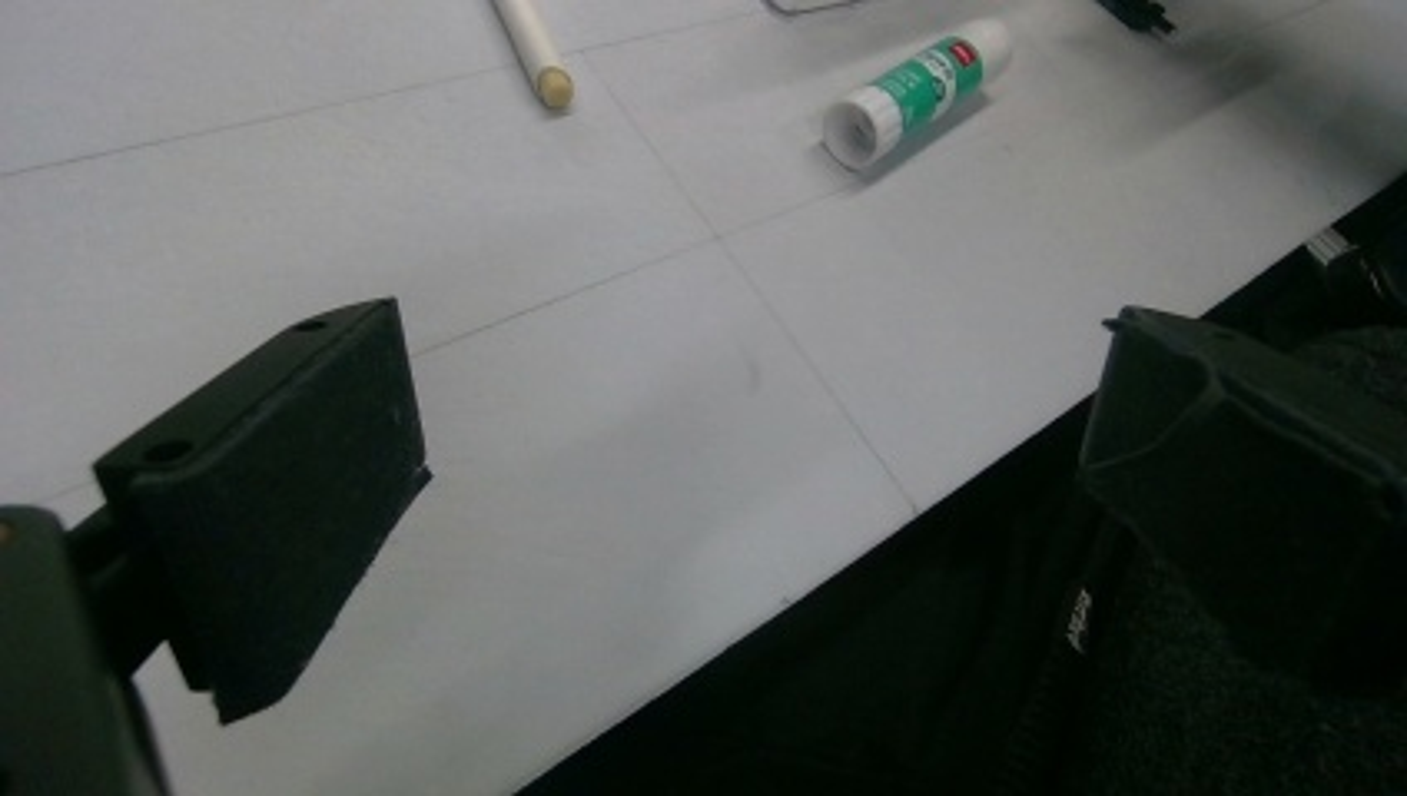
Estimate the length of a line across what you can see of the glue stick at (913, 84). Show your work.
True size ≈ 2.3 cm
Edge pixels: (900, 64), (935, 116)
Apparent size = √((935 - 900)² + (116 - 64)²) = 63 px
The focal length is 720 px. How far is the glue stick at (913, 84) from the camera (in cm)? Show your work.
Depth = focal length · true size / apparent size = 720 · 2.3 / 63 = 26.3 cm
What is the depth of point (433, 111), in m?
0.232
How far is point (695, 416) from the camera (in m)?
0.205
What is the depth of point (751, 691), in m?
0.191
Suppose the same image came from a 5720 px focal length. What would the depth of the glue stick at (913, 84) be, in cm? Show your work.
Depth = focal length · true size / apparent size = 5720 · 2.3 / 63 = 208.8 cm
